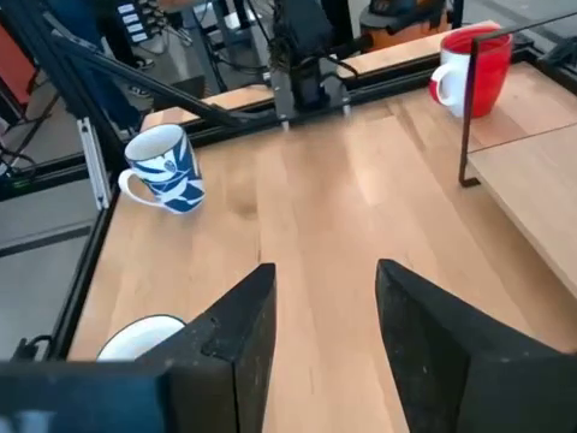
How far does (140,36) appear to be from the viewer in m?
1.80

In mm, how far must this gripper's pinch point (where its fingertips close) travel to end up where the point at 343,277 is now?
325

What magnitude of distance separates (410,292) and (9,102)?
11.594ft

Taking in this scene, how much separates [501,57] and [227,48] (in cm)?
259.2

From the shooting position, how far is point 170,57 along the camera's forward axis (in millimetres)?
2594

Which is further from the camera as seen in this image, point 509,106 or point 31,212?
point 31,212

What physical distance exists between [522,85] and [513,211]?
12.92 inches

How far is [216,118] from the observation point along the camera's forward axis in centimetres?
66.1

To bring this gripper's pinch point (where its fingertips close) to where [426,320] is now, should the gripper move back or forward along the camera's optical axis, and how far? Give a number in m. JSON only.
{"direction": "back", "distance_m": 0.033}

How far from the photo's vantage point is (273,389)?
356 millimetres

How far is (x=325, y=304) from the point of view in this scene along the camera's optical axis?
16.03 inches

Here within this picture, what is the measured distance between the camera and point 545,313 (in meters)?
0.35

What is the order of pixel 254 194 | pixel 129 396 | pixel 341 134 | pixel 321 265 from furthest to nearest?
pixel 341 134, pixel 254 194, pixel 321 265, pixel 129 396

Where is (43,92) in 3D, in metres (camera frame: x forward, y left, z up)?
(3.420, 2.166, 1.101)

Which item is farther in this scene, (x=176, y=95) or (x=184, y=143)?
(x=176, y=95)

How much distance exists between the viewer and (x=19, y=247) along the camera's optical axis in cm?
205.3

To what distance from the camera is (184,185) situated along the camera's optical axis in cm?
53.5

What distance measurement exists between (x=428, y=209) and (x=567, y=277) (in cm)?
16.9

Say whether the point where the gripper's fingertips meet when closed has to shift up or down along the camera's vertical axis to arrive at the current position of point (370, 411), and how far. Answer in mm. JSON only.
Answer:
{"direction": "down", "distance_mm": 144}

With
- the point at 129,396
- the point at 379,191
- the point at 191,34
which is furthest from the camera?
the point at 191,34

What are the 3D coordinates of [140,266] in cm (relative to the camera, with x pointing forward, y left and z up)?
(51.3, 19.6, -6.6)

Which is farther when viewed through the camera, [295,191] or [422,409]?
[295,191]

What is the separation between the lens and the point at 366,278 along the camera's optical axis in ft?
1.37

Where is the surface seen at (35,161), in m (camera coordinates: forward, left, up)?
(0.765, 0.501, 0.108)

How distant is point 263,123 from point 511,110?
0.38 metres

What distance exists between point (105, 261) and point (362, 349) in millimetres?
372

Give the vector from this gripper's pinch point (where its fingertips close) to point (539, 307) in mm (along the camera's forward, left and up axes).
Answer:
(243, -217, -64)
